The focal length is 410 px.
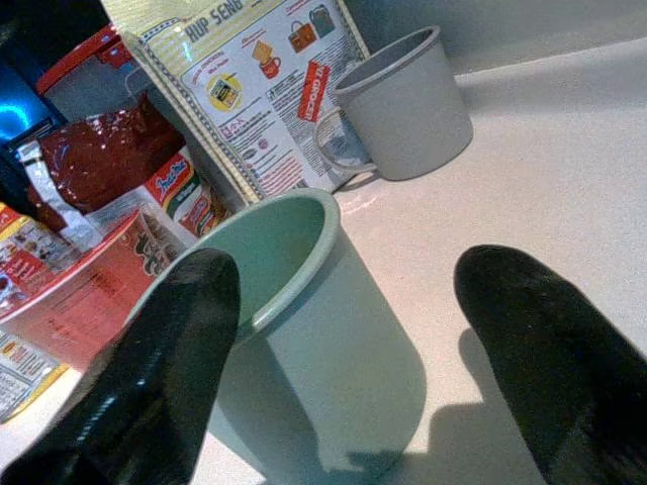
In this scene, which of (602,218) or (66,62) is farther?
(66,62)

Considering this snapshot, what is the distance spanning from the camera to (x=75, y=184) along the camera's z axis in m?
0.361

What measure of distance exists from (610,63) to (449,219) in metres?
0.121

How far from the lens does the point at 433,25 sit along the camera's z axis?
31.2cm

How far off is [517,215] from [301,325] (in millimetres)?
150

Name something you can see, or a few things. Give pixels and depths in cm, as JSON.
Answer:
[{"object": "pale green enamel mug", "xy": [303, 343], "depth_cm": 11.0}, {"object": "red bowl", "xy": [85, 293], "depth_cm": 27.4}, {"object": "tall pale packet", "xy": [243, 91], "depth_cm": 30.6}]

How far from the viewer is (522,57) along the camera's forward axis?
0.269 m

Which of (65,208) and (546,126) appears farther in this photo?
(65,208)

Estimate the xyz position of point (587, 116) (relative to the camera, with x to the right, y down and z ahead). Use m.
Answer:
(0.159, -0.072, 0.241)

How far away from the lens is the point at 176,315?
70mm

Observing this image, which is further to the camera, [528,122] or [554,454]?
[528,122]

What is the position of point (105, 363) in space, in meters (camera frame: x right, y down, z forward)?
(-0.033, 0.019, 0.062)

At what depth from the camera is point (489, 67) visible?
294 millimetres

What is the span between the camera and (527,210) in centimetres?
20.8

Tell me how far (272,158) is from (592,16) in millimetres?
227

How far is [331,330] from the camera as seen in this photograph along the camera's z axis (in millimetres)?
114

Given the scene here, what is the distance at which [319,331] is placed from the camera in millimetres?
112

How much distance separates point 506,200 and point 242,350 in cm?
17.8
